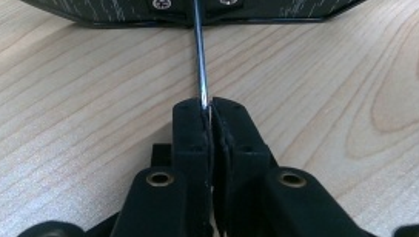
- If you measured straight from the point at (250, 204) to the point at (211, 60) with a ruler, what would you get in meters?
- 0.069 m
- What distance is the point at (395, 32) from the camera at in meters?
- 0.139 m
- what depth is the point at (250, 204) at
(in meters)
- 0.078 m
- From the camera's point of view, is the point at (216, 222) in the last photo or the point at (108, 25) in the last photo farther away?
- The point at (108, 25) in the last photo
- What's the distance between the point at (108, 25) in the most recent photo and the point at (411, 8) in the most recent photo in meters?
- 0.126 m
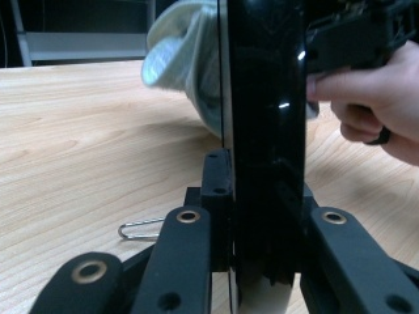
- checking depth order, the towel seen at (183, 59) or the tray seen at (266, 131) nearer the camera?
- The tray
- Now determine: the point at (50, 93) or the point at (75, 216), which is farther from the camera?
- The point at (50, 93)
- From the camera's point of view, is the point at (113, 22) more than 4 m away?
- No
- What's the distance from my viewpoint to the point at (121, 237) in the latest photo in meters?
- 0.195 m
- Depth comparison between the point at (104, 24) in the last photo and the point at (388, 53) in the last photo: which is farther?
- The point at (104, 24) in the last photo
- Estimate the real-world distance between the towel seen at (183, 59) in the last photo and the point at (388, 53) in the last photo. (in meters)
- 0.150 m
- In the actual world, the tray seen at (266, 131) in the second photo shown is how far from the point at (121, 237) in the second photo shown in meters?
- 0.163 m
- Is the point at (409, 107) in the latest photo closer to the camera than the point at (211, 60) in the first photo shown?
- No
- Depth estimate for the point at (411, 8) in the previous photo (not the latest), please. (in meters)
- 0.146 m
